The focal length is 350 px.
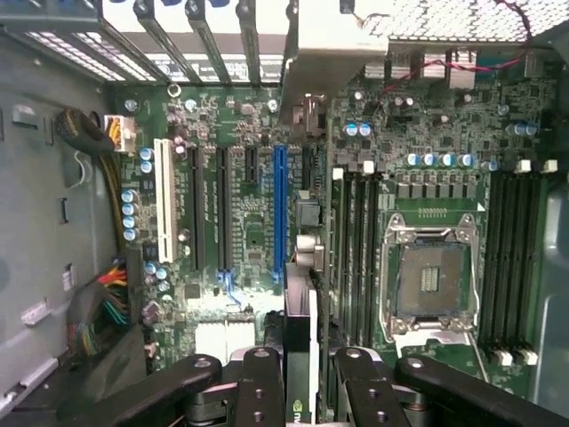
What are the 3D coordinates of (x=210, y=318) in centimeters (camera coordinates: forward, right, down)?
(26.6, -5.6, 7.7)

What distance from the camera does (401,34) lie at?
0.20 metres

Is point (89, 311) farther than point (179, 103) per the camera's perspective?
No

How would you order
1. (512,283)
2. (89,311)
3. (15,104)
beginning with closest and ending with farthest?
1. (15,104)
2. (89,311)
3. (512,283)

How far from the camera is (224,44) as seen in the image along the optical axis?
17.0 cm

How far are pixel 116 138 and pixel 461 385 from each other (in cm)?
22.2

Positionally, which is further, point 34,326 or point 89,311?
point 89,311

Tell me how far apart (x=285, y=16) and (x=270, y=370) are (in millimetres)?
134

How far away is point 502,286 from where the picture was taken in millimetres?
272

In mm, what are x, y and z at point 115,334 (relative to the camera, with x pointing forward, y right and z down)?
(220, -107, 74)

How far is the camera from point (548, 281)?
27.0cm

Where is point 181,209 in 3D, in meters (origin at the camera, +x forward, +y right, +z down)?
(0.254, -0.074, -0.006)

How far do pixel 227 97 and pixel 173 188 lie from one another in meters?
0.07

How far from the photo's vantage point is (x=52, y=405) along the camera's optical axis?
154 mm

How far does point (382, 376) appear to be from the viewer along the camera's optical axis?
0.327ft

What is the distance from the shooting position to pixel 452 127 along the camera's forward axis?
257 millimetres

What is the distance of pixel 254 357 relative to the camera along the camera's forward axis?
0.343 feet

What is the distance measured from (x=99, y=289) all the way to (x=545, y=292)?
0.32 meters

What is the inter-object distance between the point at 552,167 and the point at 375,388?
0.24m

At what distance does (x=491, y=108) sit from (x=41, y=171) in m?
0.29

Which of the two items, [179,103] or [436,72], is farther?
[179,103]

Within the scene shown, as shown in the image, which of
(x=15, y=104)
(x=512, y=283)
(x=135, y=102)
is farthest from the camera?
(x=512, y=283)

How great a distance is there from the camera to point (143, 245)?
0.829 ft
